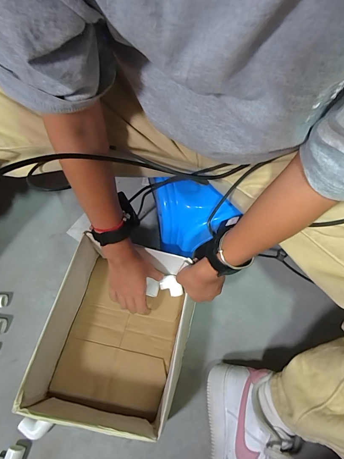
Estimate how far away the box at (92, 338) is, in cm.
51.0
